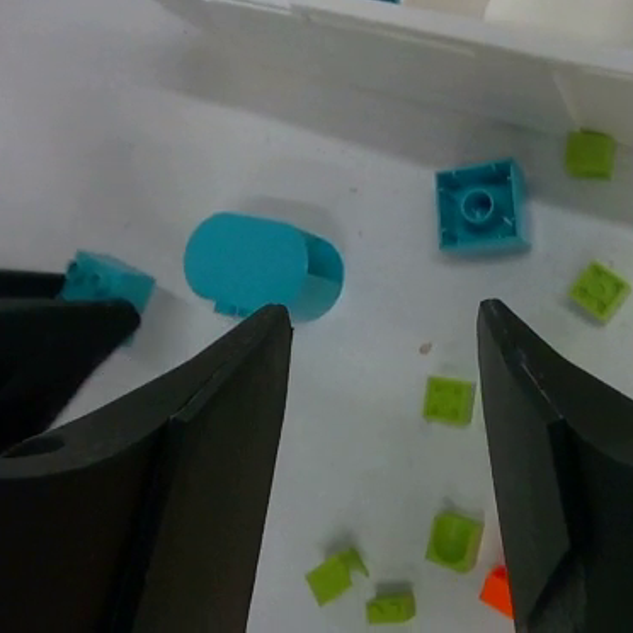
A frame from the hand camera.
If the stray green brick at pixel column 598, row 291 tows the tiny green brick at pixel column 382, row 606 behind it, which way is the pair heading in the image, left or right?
right
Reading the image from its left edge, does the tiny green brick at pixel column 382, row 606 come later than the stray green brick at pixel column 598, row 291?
no
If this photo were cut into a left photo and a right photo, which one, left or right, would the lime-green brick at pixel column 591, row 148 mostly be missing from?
left
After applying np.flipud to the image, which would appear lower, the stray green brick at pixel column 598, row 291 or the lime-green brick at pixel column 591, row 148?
the lime-green brick
